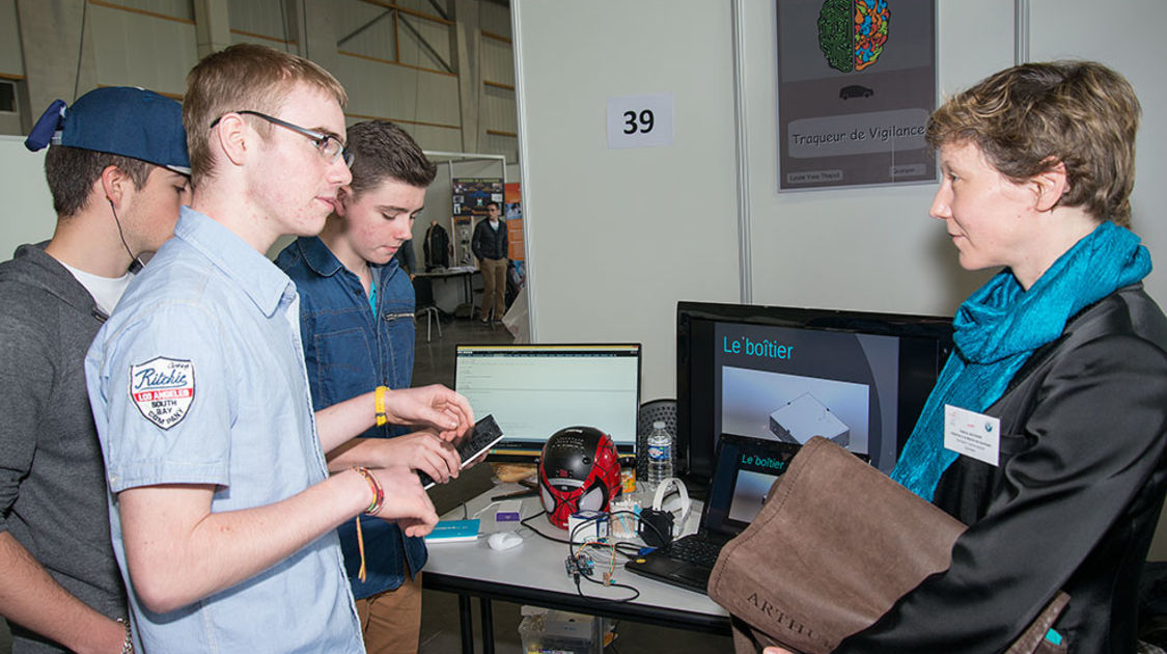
The longest measurement of the backwards blue cap at column 118, row 127 is around 0.22 m.
Comparing the black eyeglasses with the laptop, the nearer to the camera is the black eyeglasses.
